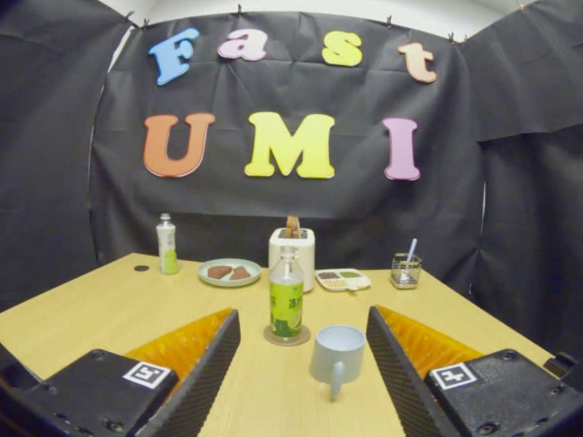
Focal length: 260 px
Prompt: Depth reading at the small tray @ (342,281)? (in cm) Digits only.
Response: 74.2

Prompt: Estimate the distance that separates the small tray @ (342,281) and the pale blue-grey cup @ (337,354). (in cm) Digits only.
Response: 44.4

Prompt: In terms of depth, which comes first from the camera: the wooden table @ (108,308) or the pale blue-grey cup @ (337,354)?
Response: pale blue-grey cup

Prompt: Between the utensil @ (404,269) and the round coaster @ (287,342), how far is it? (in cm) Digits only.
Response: 44.5

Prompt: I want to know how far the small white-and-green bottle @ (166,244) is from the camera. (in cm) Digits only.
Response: 74.2

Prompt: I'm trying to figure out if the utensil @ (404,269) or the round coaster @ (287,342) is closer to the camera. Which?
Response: round coaster

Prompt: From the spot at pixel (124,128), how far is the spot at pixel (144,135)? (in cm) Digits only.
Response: 12.2

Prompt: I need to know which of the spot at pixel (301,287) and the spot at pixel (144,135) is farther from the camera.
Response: spot at pixel (144,135)

